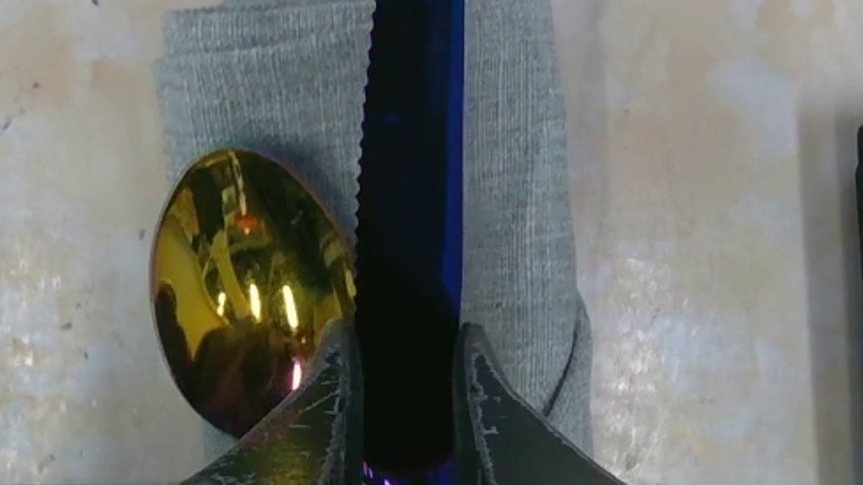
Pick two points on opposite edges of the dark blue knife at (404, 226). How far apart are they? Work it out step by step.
Physical size ~ 1.8 cm
Edge pixels: (357, 226), (461, 228)
Apparent size = sqrt((461 - 357)**2 + (228 - 226)**2) = 104 px
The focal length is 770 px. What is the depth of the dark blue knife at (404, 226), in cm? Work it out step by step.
Depth = focal length * physical size / apparent size = 770 * 1.8 / 104 = 13.3 cm
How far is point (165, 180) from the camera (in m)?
0.179
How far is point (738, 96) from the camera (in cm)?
17.6
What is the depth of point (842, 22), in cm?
17.5
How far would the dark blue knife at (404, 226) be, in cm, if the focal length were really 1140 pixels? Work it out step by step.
Depth = focal length * physical size / apparent size = 1140 * 1.8 / 104 = 19.7 cm
